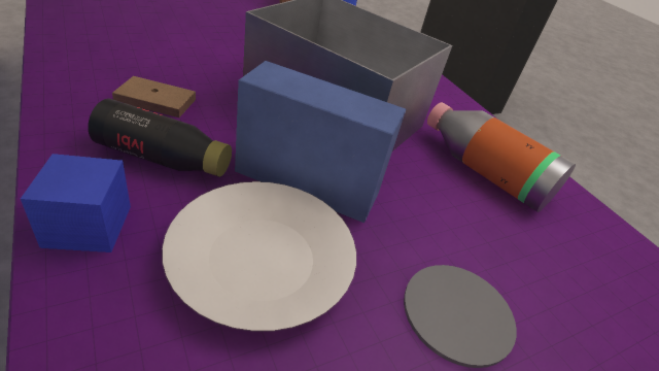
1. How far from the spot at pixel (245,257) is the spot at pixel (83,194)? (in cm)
11.9
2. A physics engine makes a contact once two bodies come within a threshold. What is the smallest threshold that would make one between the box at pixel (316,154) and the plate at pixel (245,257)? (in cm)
1.0
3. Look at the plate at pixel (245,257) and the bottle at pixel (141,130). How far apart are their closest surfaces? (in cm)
1.9
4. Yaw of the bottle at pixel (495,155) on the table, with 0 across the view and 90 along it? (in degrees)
47
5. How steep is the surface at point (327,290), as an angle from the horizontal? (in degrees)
27
